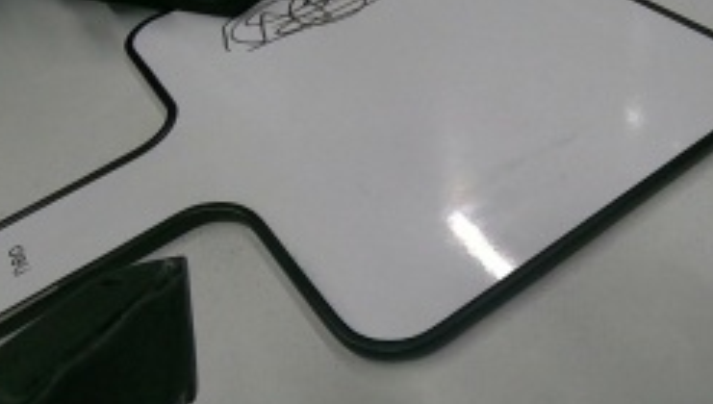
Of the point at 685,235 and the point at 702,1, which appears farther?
the point at 702,1

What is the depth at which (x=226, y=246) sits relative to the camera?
191 mm

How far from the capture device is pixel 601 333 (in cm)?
14.6

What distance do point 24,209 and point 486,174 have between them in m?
0.149

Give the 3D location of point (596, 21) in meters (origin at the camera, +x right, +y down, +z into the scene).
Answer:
(0.087, -0.066, 0.223)

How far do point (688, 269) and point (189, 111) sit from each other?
0.571ft

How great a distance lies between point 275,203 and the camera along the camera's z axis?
0.195m

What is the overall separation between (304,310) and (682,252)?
101 millimetres

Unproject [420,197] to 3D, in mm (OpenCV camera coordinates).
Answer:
(19, -1, 184)

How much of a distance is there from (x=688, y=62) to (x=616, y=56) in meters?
0.023

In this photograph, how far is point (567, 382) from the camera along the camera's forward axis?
5.51 inches

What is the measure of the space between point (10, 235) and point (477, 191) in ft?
0.479

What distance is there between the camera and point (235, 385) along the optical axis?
0.160 m

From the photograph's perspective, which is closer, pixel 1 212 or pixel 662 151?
pixel 662 151

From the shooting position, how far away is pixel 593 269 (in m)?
0.158

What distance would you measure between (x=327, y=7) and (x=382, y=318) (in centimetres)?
15.3

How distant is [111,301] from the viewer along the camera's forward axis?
0.259ft

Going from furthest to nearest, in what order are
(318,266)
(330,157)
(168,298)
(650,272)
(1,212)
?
(1,212) → (330,157) → (318,266) → (650,272) → (168,298)

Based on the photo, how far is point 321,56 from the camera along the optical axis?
24.2 cm

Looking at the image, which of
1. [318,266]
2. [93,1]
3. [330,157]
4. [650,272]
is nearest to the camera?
[650,272]

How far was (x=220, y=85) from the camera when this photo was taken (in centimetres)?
24.2

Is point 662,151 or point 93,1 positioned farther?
point 93,1

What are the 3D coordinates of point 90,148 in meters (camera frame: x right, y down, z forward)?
(-0.094, -0.019, 0.237)
